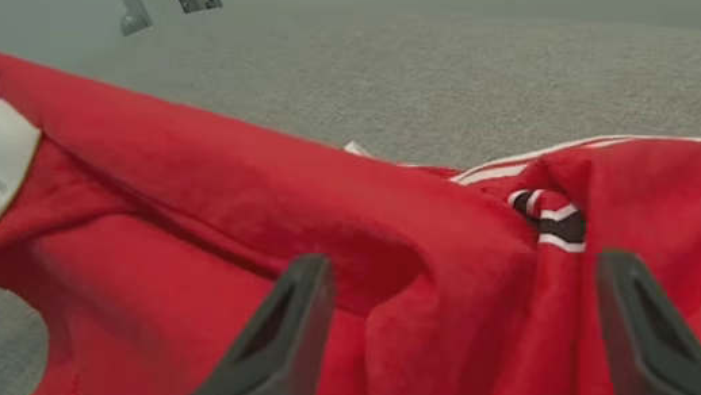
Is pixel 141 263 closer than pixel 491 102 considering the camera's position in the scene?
Yes

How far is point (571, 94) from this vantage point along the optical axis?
0.298 meters

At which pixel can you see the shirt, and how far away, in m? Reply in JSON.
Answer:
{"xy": [452, 302], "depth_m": 0.134}

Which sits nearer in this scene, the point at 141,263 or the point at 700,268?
the point at 700,268

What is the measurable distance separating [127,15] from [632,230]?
3.311ft

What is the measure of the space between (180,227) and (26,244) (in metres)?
0.046

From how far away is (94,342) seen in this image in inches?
7.01

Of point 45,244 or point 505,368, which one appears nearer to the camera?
point 505,368

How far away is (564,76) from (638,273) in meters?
0.244

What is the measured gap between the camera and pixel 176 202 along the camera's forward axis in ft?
0.564

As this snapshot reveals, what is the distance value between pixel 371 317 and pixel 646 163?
2.97 inches

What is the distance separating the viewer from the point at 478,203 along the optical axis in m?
0.157

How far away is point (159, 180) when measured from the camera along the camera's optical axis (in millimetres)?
174

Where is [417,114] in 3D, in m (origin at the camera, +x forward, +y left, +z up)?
(0.319, -0.032, 0.040)

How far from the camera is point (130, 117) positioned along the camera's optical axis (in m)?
0.183

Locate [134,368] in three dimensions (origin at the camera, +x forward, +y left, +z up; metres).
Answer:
(0.164, 0.051, -0.041)

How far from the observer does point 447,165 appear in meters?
0.274

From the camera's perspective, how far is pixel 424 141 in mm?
295
